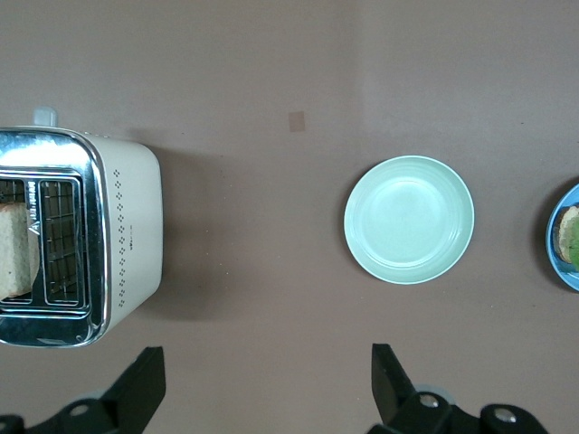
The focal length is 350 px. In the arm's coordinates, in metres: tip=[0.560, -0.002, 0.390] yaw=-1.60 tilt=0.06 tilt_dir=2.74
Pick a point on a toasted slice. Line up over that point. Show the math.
Toasted slice: at (19, 243)
Where the gripper would land: (291, 223)
Gap right in the image ≈ -0.293 m
Gap up in the image ≈ 0.011 m (measured in the arm's xy plane; from this camera angle, the point appears below the landing spot)
Image right, in the arm's axes = (cos(yaw), sin(yaw)) = (cos(-1.60), sin(-1.60)) = (-0.029, -1.000)
Image up, in the arm's axes = (-sin(yaw), cos(yaw)) = (1.000, -0.029)
Move = gap right × image right + gap up × image up = -0.293 × (-0.029, -1.000) + 0.011 × (1.000, -0.029) = (0.019, 0.293) m
Target = tip + move = (0.560, -0.002) + (0.019, 0.293) = (0.579, 0.291) m
Length of the move = √(0.019² + 0.293²) = 0.294 m
Lined up before moving (within 0.02 m)? 0.294 ≥ 0.02, so no
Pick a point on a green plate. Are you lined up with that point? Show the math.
Green plate: at (409, 219)
Where the gripper would land: (291, 223)
Gap right in the image ≈ 0.185 m
Gap up in the image ≈ 0.004 m
Image right, in the arm's axes = (cos(yaw), sin(yaw)) = (cos(-1.60), sin(-1.60)) = (-0.029, -1.000)
Image up, in the arm's axes = (-sin(yaw), cos(yaw)) = (1.000, -0.029)
Move = gap right × image right + gap up × image up = 0.185 × (-0.029, -1.000) + 0.004 × (1.000, -0.029) = (-0.001, -0.185) m
Target = tip + move = (0.560, -0.002) + (-0.001, -0.185) = (0.559, -0.187) m
Length of the move = √((-0.001)² + (-0.185)²) = 0.185 m
Lined up (within 0.02 m)? 0.185 ≥ 0.02, so no
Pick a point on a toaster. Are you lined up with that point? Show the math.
Toaster: at (89, 189)
Where the gripper would land: (291, 223)
Gap right in the image ≈ -0.210 m
Gap up in the image ≈ 0.069 m
Image right, in the arm's axes = (cos(yaw), sin(yaw)) = (cos(-1.60), sin(-1.60)) = (-0.029, -1.000)
Image up, in the arm's axes = (-sin(yaw), cos(yaw)) = (1.000, -0.029)
Move = gap right × image right + gap up × image up = -0.210 × (-0.029, -1.000) + 0.069 × (1.000, -0.029) = (0.075, 0.208) m
Target = tip + move = (0.560, -0.002) + (0.075, 0.208) = (0.635, 0.206) m
Length of the move = √(0.075² + 0.208²) = 0.221 m
Lined up (within 0.02 m)? 0.221 ≥ 0.02, so no
